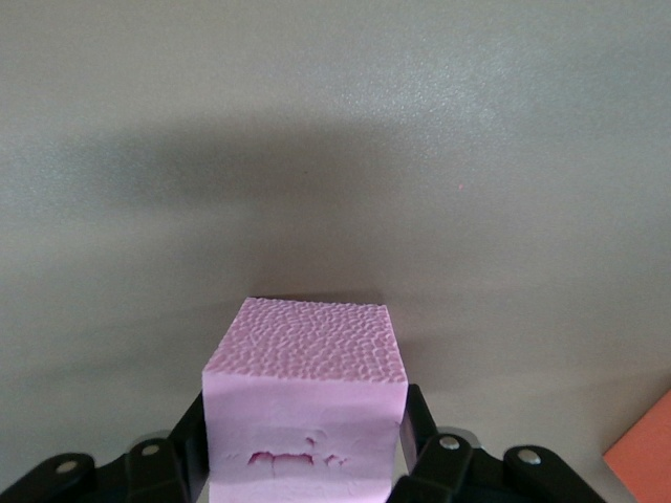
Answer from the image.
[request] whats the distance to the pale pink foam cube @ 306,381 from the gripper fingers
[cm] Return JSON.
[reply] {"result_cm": 5.3}
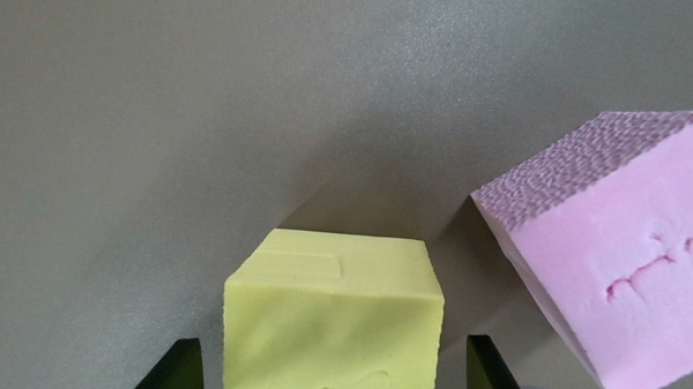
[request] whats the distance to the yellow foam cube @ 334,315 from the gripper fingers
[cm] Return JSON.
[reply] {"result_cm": 4.5}
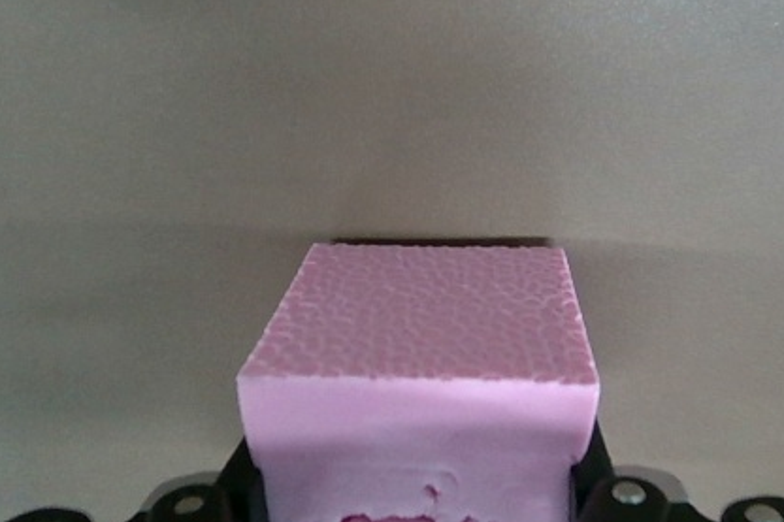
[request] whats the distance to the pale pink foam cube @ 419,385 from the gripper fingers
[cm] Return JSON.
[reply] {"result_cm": 5.0}
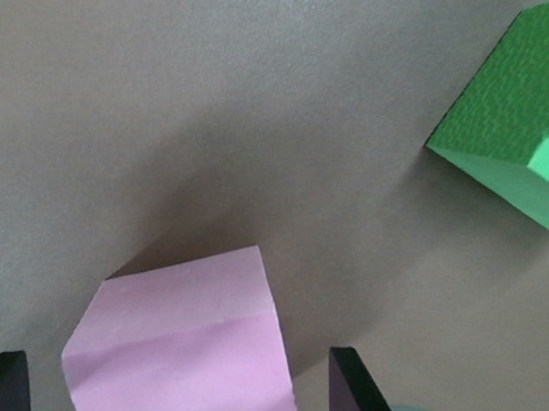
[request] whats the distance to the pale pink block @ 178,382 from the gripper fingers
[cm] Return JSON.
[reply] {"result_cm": 2.7}
